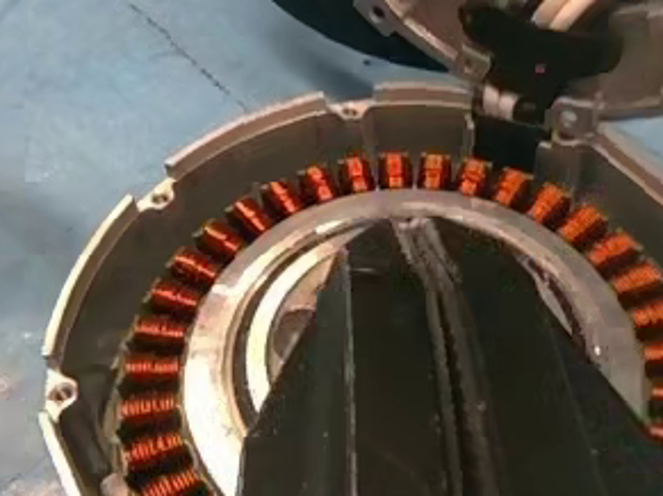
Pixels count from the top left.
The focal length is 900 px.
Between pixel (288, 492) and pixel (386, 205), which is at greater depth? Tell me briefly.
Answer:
Measured from the camera, the farther of pixel (288, 492) and pixel (386, 205) is pixel (386, 205).
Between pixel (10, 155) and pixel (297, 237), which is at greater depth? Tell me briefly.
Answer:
Measured from the camera, the farther of pixel (10, 155) and pixel (297, 237) is pixel (10, 155).
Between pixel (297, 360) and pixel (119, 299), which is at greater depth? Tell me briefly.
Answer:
Measured from the camera, the farther of pixel (297, 360) and pixel (119, 299) is pixel (119, 299).
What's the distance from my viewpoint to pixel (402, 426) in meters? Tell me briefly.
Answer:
The estimated depth of pixel (402, 426) from the camera is 0.068 m.
